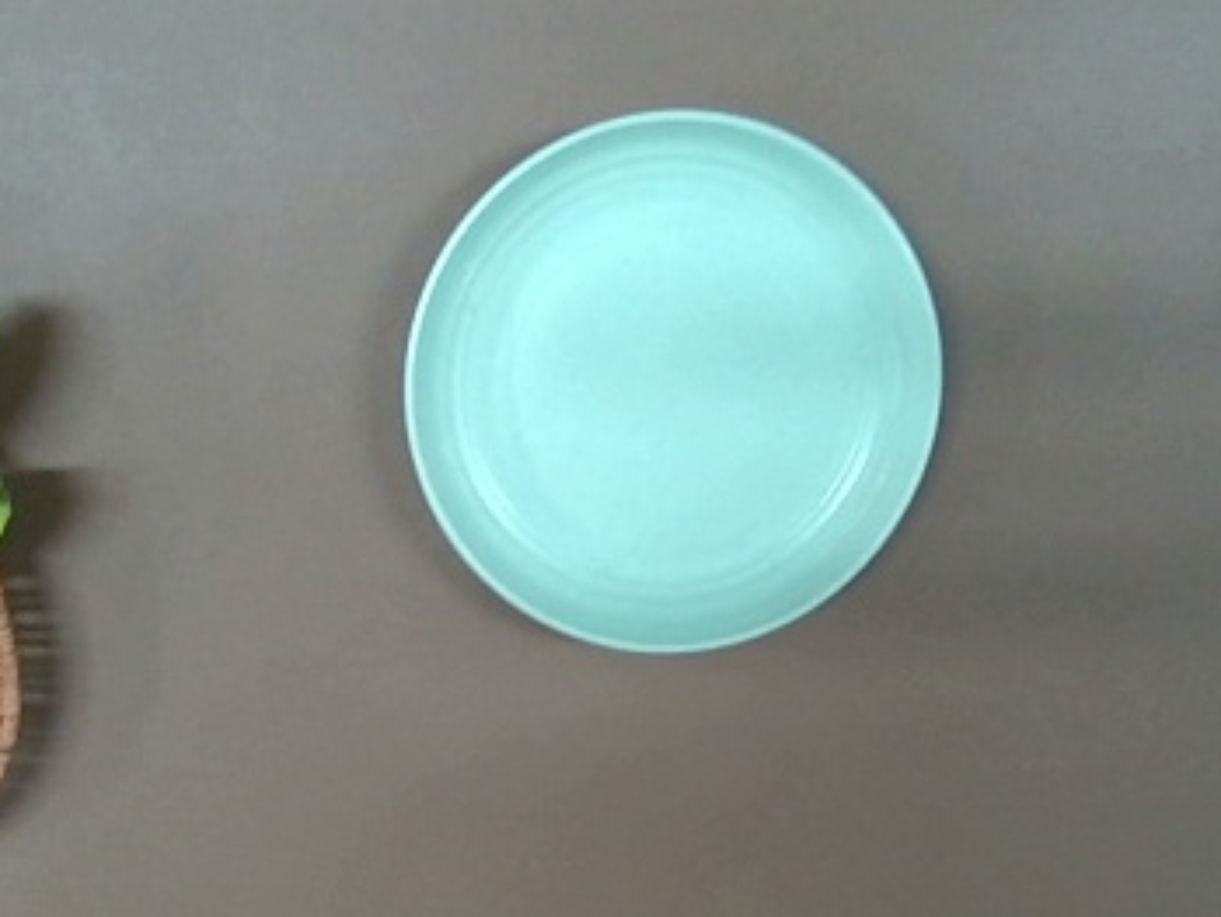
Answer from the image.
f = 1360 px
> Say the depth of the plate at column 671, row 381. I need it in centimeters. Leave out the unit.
52.0
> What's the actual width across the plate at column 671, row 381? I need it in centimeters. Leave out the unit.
19.9
